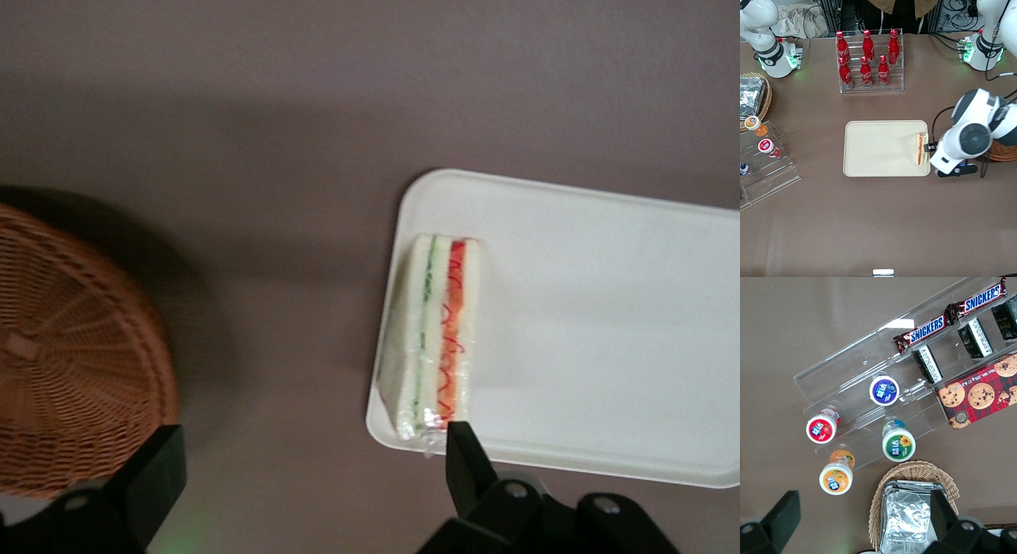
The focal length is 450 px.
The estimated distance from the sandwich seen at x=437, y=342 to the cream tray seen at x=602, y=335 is 15.9 centimeters.
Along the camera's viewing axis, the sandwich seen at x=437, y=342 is 31.1 centimeters out.
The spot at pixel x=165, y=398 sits 34.8 centimeters from the camera.
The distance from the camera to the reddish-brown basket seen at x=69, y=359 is 38.5 centimeters.
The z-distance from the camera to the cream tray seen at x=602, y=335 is 37.3 centimeters.
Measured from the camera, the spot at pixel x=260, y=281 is 36.6 centimeters away.
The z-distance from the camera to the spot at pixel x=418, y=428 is 29.2 centimeters.
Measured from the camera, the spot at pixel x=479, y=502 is 10.2 centimeters away.
